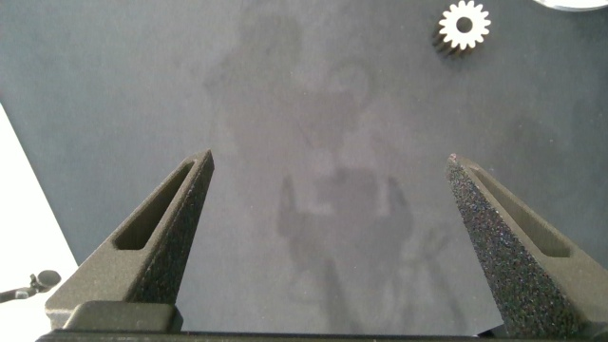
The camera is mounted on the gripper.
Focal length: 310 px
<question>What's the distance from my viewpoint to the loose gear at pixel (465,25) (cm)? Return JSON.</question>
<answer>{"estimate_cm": 27.6}</answer>
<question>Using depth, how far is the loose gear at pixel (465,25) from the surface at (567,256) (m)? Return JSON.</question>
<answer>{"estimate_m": 0.261}</answer>
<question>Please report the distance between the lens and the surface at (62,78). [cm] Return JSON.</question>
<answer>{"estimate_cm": 33.7}</answer>
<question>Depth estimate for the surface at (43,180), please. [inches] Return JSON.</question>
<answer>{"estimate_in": 13.6}</answer>
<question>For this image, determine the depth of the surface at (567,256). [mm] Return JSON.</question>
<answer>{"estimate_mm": 79}</answer>
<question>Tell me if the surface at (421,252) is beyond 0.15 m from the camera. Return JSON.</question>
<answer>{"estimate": true}</answer>
